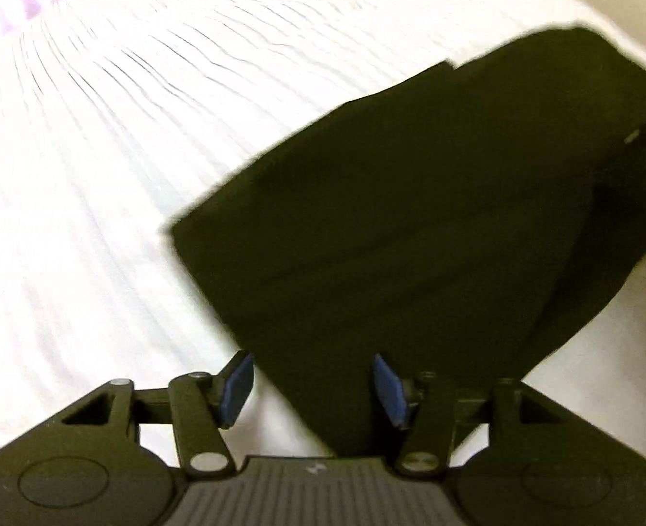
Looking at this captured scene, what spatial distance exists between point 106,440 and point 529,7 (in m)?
0.643

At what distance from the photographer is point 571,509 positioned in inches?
1.58

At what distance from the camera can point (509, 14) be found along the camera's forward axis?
1.168 feet

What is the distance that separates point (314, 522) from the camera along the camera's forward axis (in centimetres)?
4.8

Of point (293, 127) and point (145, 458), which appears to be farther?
point (293, 127)

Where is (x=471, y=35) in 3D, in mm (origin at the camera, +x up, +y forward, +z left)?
(252, 316, -163)

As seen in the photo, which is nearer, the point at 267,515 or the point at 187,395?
the point at 267,515

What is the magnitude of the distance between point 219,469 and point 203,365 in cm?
12.3

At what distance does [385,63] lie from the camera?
0.278 meters

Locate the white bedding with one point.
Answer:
(80,204)

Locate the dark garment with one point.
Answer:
(419, 214)

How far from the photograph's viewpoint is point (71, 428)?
0.060m

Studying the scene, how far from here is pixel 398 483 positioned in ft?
0.186

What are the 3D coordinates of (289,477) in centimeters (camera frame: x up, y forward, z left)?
(-4.0, 5.9, 0.6)

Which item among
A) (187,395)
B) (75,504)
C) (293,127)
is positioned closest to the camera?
(75,504)

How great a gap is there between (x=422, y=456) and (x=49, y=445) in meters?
0.079

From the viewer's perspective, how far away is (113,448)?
0.058m

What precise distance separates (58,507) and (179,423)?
0.126 ft

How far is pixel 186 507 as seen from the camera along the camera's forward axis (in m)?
0.048
